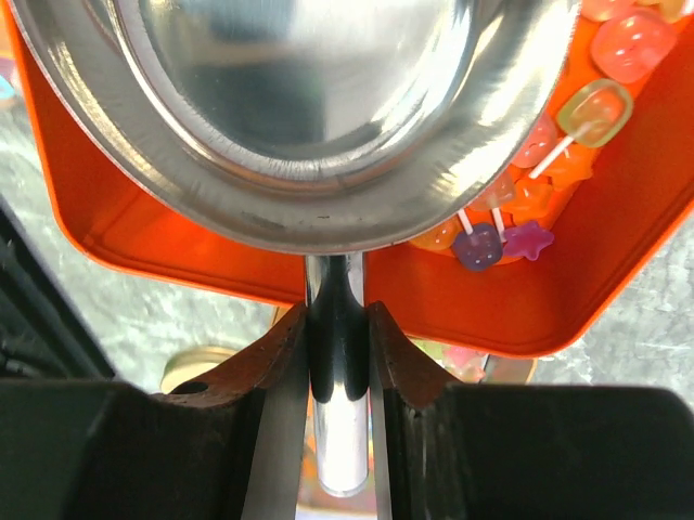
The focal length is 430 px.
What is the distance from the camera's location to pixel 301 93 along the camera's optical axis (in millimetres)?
88

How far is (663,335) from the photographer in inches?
8.99

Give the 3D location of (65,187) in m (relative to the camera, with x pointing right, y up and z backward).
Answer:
(-0.088, 0.021, -0.129)

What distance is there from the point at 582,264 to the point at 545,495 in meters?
0.15

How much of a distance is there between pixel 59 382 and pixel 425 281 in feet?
0.54

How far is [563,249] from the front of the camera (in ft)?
0.57

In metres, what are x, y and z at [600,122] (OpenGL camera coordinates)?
(0.086, 0.047, -0.148)

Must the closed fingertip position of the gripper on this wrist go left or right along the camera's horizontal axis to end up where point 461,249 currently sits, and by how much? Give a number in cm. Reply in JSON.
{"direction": "right", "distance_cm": 5.2}

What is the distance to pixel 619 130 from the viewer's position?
0.15 m

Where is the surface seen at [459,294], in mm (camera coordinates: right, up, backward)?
(45, -15, -184)

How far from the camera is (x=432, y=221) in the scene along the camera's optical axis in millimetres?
97

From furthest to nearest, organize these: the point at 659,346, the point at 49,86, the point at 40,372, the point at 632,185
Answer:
the point at 40,372 → the point at 659,346 → the point at 632,185 → the point at 49,86

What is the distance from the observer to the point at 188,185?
93mm

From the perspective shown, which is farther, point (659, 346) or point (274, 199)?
point (659, 346)

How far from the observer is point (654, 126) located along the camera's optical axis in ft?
0.43

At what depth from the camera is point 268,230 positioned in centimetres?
9.7

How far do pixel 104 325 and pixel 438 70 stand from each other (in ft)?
0.84

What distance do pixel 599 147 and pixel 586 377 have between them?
0.16 metres

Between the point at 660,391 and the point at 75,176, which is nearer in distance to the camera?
the point at 660,391

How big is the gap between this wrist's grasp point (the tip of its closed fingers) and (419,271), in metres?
0.06

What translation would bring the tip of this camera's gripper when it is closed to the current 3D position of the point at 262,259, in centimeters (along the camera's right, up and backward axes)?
(-3.0, 1.8, -1.6)

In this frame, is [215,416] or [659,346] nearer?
[215,416]

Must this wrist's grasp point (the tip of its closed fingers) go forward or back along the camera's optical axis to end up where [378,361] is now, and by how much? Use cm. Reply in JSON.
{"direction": "back", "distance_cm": 5.7}

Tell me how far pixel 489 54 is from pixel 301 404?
0.10 meters

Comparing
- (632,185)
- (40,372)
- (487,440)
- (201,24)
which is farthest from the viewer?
(40,372)

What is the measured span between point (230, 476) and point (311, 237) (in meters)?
0.05

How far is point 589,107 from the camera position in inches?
5.77
